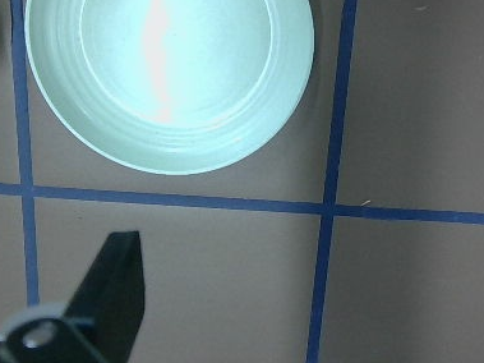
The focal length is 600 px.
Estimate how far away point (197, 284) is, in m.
0.49
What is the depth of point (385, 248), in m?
0.48
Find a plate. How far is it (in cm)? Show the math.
Position in the image: (170, 23)
Edge pixels: (26, 31), (313, 31)
Size in pixels = 313 - 26 = 287 px
Actual size ≈ 19.7 cm
Distance from the camera = focal length * actual size / size in pixels = 600 * 19.7 / 287 = 41.2 cm
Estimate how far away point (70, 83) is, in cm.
42.6
